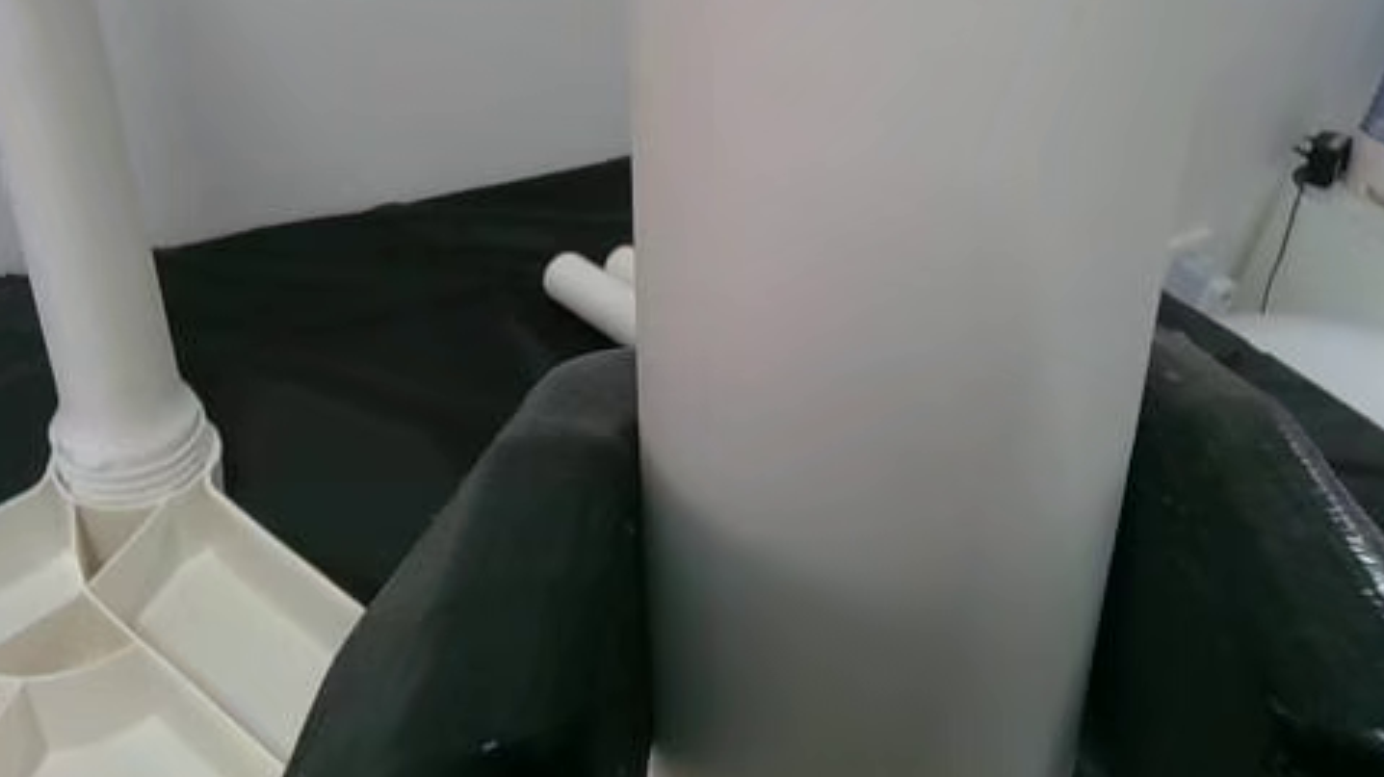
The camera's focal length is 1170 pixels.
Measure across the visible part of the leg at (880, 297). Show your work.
True size ≈ 3.0 cm
Edge pixels: (642, 297), (1157, 297)
Size in the image = 1157 − 642 = 515 px
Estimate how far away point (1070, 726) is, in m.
0.08
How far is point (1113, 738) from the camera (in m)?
0.07
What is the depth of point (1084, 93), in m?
0.06
